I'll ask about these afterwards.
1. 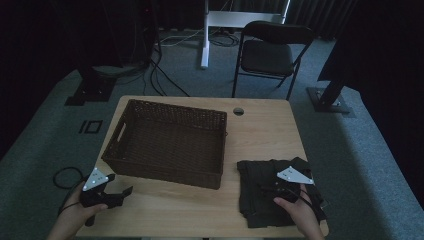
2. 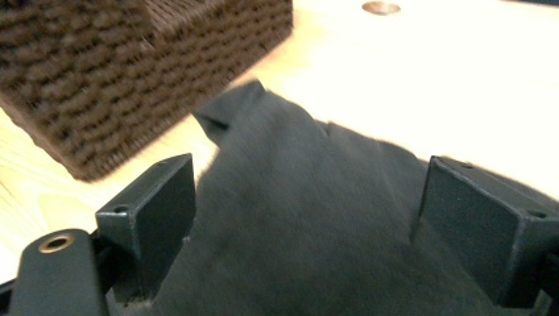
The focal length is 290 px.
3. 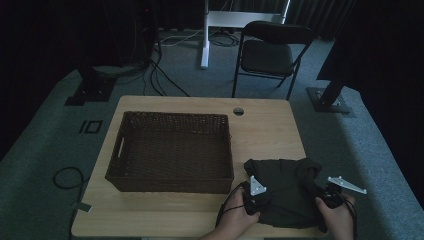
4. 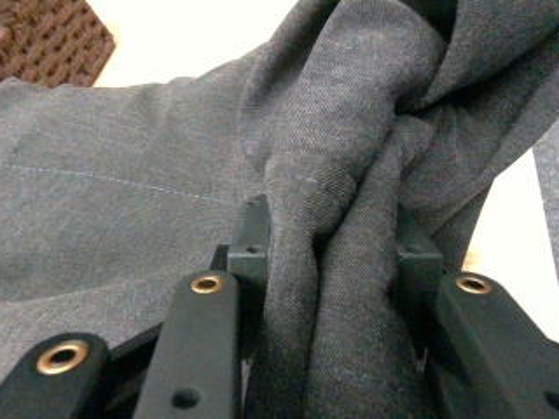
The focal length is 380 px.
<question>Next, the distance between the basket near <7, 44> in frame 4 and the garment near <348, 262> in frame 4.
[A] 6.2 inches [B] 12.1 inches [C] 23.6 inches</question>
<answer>[B] 12.1 inches</answer>
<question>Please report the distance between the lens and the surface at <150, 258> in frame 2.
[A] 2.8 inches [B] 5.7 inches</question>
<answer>[A] 2.8 inches</answer>
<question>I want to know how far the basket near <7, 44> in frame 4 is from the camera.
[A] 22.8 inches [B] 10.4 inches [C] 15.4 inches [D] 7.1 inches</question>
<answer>[B] 10.4 inches</answer>
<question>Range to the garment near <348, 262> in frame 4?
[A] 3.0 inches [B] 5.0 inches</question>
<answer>[A] 3.0 inches</answer>
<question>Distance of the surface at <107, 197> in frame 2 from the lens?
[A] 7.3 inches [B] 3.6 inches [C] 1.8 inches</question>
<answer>[A] 7.3 inches</answer>
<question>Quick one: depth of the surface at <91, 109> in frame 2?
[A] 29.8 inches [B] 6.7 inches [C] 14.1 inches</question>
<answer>[B] 6.7 inches</answer>
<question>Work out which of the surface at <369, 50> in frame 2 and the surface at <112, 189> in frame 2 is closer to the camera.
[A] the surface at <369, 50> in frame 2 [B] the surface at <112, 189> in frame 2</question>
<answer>[B] the surface at <112, 189> in frame 2</answer>
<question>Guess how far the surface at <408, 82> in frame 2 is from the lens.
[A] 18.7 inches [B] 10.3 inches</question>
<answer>[B] 10.3 inches</answer>
